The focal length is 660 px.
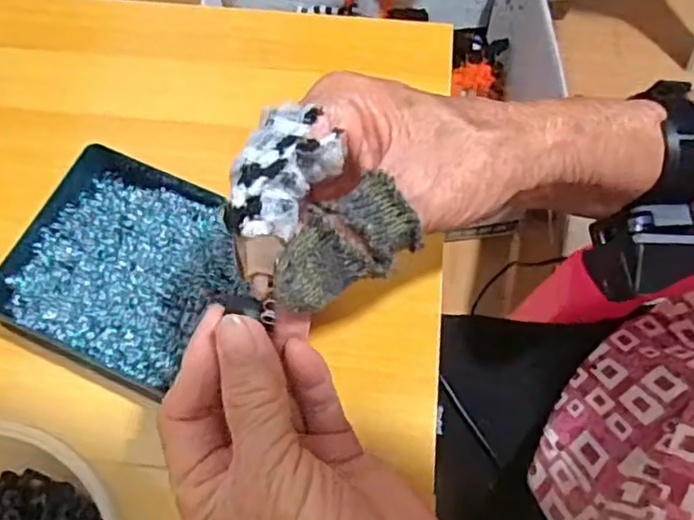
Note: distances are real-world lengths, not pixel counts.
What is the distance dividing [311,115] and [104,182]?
186 millimetres

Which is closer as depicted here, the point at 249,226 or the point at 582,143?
the point at 249,226

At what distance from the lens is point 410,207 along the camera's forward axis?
22.6 centimetres

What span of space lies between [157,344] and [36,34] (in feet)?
0.797

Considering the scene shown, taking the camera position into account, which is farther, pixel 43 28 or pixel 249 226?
pixel 43 28

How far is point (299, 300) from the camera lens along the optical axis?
0.752 ft

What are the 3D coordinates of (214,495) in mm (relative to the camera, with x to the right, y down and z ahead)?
(-47, 84, 233)

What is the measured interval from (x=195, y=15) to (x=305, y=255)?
276mm

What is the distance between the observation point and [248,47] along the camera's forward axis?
1.406 feet

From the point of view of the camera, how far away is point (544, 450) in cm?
37.6

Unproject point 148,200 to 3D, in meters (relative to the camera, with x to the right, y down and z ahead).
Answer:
(-0.110, -0.033, 0.362)

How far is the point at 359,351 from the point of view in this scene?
0.348 metres

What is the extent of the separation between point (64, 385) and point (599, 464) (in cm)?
28.5

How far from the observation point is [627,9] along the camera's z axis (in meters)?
1.132

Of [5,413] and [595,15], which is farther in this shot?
[595,15]

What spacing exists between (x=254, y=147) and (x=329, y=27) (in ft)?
0.757

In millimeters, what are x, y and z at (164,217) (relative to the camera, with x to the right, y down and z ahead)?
(-100, -23, 359)

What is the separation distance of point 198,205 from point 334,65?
13.9 centimetres

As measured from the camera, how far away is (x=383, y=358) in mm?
348

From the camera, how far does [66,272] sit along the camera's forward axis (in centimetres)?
34.6

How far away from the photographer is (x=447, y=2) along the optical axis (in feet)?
2.772

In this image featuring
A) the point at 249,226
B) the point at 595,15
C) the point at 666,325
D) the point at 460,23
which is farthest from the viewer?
the point at 595,15

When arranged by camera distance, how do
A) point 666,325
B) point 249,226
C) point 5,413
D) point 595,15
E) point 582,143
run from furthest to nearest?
point 595,15 > point 666,325 > point 5,413 > point 582,143 > point 249,226
